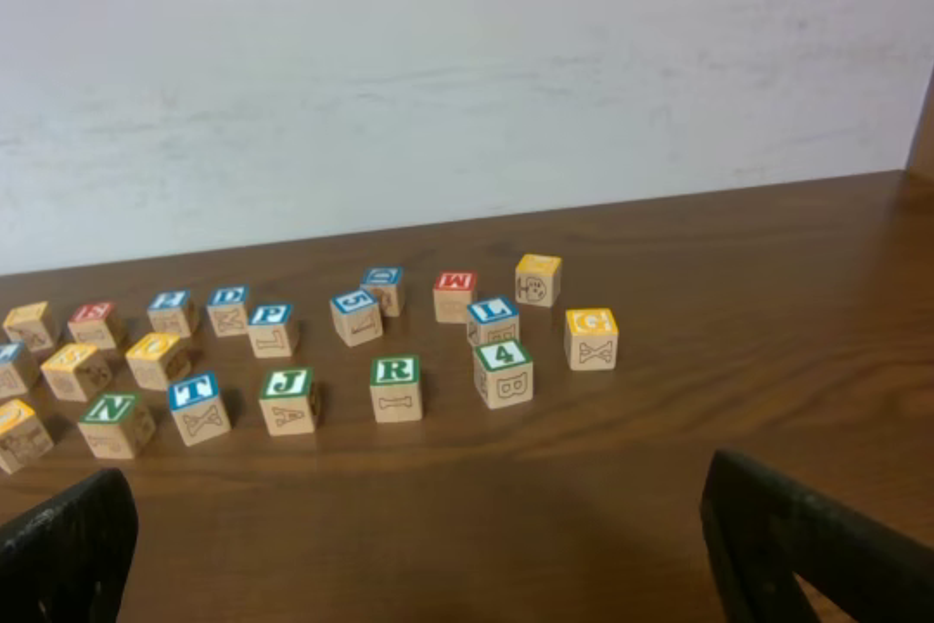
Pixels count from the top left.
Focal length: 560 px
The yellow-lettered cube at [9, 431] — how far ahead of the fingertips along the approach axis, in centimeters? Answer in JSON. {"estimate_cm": 20.9}
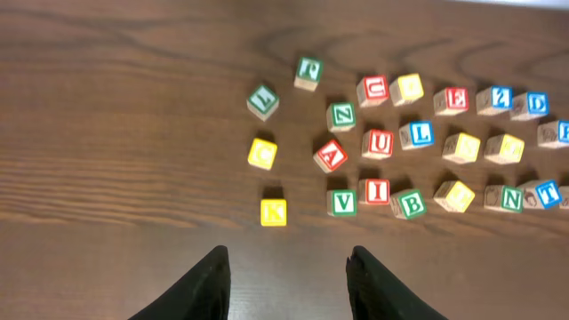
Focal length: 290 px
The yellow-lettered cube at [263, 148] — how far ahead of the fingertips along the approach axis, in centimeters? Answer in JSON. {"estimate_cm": 25.3}
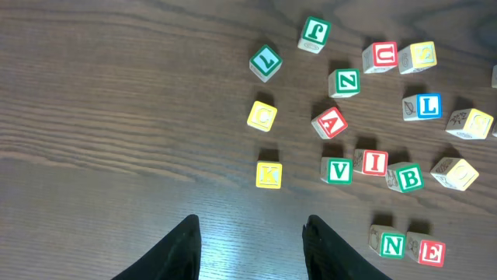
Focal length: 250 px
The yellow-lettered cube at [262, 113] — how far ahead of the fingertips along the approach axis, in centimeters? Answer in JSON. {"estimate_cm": 22.0}
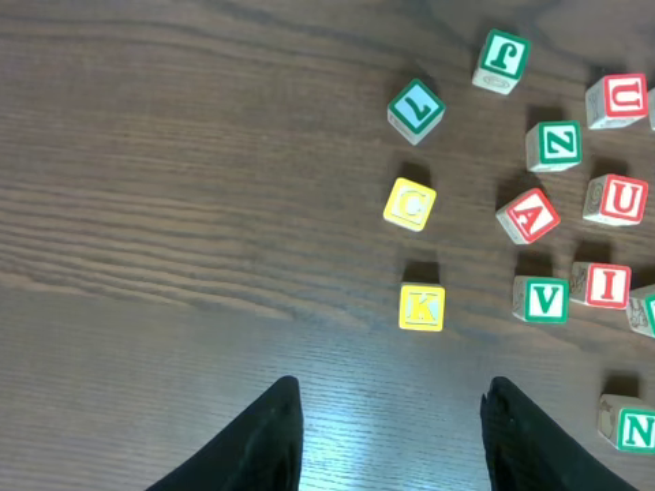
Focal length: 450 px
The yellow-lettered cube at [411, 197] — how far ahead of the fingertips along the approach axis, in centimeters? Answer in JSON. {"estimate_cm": 22.1}
